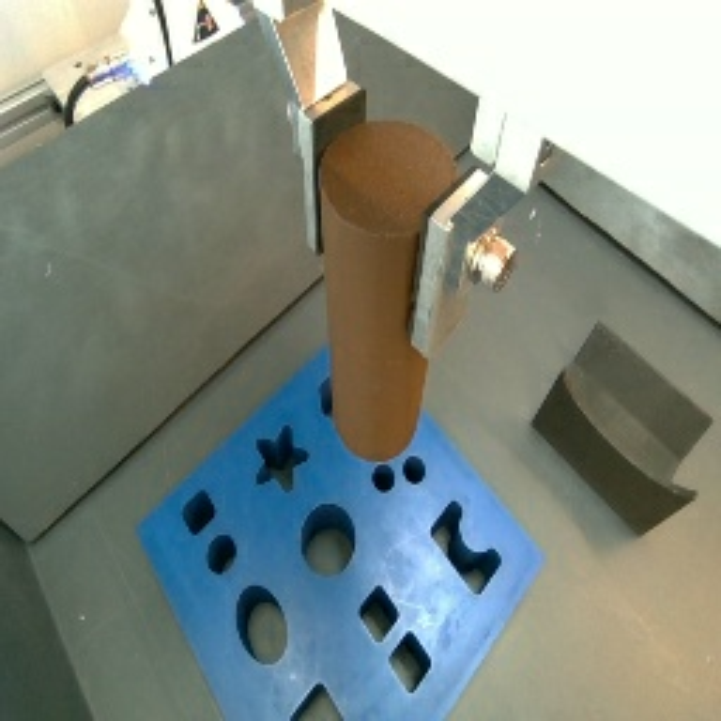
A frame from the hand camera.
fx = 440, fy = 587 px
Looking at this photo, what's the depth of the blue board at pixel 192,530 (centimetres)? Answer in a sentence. The blue board at pixel 192,530 lies at roughly 37.1 centimetres from the camera.
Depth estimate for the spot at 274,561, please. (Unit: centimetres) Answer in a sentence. The z-distance from the camera to the spot at 274,561 is 33.9 centimetres.
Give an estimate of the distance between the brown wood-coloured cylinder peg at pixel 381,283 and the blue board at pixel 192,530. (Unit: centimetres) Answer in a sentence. The distance separating the brown wood-coloured cylinder peg at pixel 381,283 and the blue board at pixel 192,530 is roughly 30.5 centimetres.
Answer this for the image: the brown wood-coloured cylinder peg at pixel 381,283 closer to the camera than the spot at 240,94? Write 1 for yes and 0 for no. 1
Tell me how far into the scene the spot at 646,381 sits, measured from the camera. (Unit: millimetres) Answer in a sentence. The estimated depth of the spot at 646,381 from the camera is 424 millimetres.
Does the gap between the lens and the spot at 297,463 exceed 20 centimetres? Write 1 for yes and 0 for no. 1
